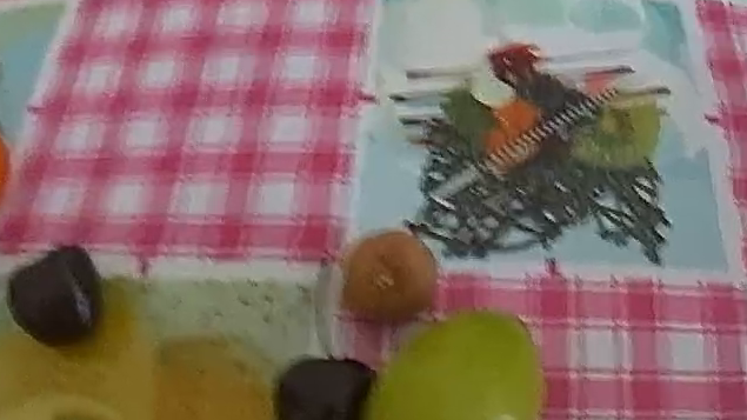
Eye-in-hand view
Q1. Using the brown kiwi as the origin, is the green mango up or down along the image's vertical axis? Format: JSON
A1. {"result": "down"}

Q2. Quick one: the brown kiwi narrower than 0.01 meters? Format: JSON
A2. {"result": false}

